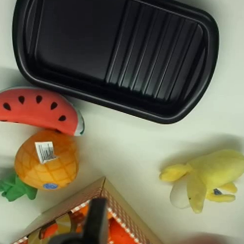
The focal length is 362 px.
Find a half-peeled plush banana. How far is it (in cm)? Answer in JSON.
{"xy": [217, 169], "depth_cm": 51.1}
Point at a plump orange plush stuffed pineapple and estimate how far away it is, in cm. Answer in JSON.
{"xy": [46, 171], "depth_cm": 47.4}
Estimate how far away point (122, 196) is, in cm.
59.5
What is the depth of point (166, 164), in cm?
56.3
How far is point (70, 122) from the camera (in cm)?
48.2
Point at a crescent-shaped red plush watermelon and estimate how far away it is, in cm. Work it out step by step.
Location: (33, 108)
Endpoints: (31, 124), (38, 87)
Span in the image = √((38 − 31)² + (124 − 87)²) = 38 px
Physical span ≈ 5.0 cm
Depth = focal length × physical span ÷ span in the image = 362 × 5.0 ÷ 38 = 47.6 cm
